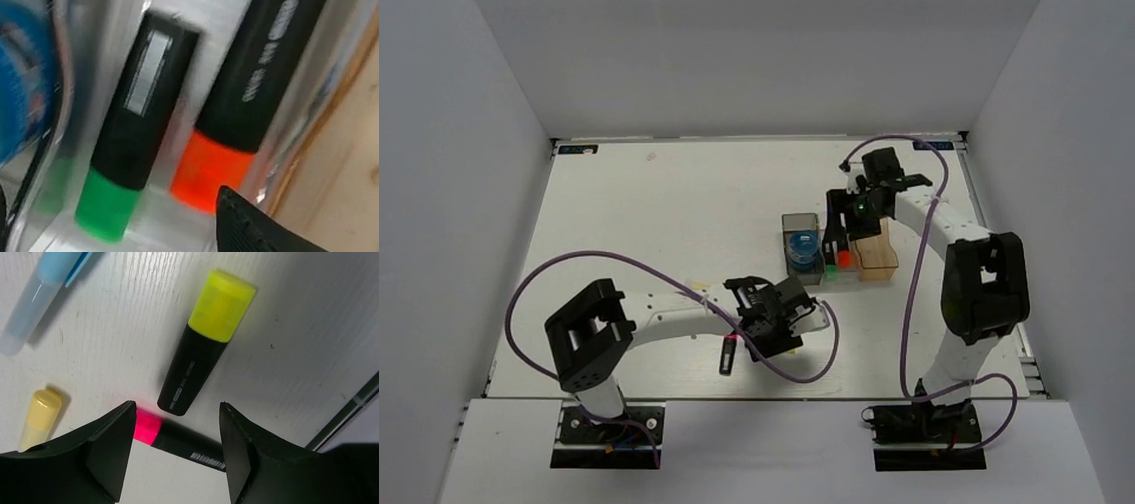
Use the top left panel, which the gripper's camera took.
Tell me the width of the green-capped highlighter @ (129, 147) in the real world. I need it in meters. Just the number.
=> 0.026
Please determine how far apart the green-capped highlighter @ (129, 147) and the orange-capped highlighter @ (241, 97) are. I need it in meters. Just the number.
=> 0.050
